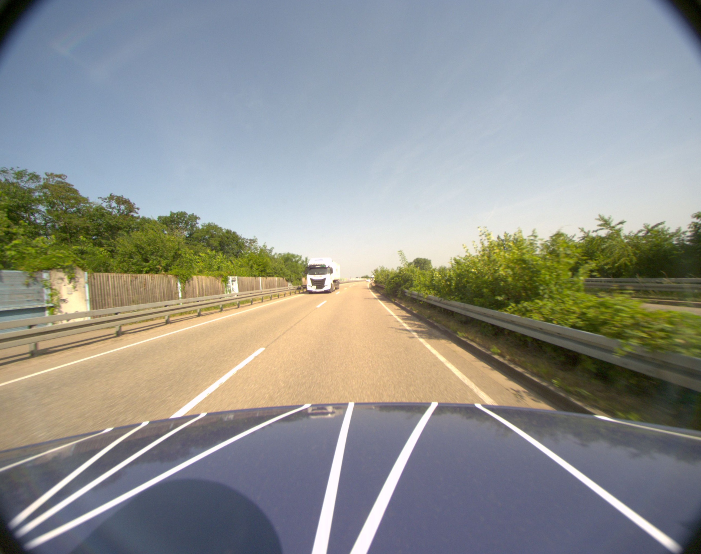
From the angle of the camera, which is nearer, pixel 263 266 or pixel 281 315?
pixel 281 315

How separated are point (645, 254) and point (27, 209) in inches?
2003

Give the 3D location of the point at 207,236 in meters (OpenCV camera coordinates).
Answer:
(-31.20, -9.34, 53.04)

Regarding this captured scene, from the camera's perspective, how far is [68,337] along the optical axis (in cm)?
593

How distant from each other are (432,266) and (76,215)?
41433 mm

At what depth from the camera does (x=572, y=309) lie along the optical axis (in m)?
4.11

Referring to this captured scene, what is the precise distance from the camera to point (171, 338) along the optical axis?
765 centimetres

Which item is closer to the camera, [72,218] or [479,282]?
[479,282]

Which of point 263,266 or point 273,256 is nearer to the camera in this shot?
point 263,266

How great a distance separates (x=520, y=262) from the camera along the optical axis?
4844 millimetres

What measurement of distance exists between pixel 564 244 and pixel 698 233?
16.0 metres

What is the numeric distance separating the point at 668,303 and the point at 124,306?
76.3ft

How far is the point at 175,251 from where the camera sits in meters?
15.3

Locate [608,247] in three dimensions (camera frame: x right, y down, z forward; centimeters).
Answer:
(1767, -221, 1692)

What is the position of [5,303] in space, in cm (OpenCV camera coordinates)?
(-975, 67, 693)

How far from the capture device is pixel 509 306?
198 inches

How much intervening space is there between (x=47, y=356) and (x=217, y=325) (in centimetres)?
416

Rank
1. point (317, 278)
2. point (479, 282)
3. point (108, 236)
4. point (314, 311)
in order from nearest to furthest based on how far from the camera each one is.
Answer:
point (479, 282)
point (314, 311)
point (317, 278)
point (108, 236)

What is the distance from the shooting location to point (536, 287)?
4487 mm

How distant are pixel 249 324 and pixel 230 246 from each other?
5639 centimetres

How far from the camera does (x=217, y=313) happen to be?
13582 mm

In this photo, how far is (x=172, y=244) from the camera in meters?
15.5

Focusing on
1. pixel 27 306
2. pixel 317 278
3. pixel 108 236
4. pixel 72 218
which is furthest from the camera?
pixel 108 236
